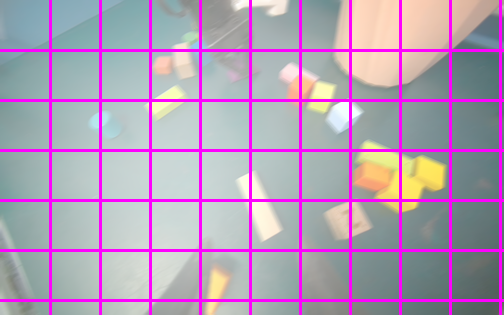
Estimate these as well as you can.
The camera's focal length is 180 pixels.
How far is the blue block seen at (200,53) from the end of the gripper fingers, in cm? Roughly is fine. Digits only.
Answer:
34
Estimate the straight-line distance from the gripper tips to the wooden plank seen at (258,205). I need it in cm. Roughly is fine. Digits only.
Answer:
12
